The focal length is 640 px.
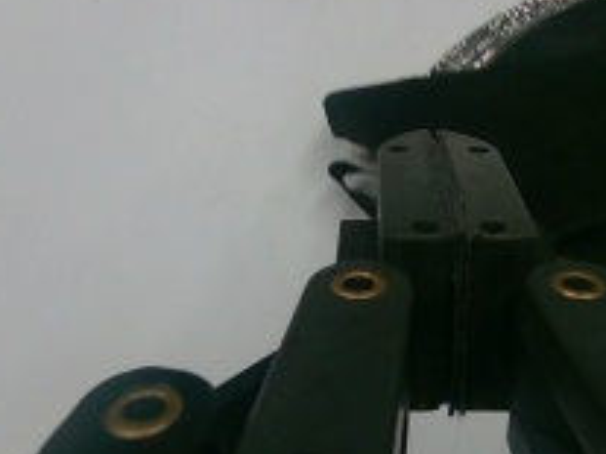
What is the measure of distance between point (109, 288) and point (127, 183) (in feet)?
0.117

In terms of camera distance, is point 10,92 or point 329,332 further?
point 10,92

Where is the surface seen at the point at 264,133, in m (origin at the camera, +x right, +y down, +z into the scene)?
(-0.011, -0.029, 0.200)

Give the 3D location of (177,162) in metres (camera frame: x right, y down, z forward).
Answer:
(-0.038, -0.020, 0.201)

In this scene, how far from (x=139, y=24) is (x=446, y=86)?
126mm

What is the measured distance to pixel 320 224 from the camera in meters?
0.177

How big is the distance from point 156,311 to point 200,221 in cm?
2.9

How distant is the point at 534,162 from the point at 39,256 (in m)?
0.141

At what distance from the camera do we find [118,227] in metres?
0.193

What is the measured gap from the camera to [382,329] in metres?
0.068

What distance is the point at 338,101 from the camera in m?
0.180

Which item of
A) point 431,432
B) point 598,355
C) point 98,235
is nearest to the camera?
point 598,355

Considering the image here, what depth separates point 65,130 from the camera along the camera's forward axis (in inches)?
8.63

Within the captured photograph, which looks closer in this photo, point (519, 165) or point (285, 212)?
point (519, 165)

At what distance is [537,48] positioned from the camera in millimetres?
177

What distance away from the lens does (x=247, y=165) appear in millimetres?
194

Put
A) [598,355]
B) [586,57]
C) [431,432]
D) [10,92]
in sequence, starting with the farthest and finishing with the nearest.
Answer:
[10,92] > [586,57] > [431,432] > [598,355]

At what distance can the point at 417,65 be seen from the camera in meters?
0.200

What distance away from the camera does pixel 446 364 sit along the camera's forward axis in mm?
83

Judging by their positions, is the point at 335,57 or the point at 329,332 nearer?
the point at 329,332

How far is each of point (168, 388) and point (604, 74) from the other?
14.8 centimetres

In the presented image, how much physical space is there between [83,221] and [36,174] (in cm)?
2.8

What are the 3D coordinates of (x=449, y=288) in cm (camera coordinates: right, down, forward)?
(1.9, 0.8, 8.1)
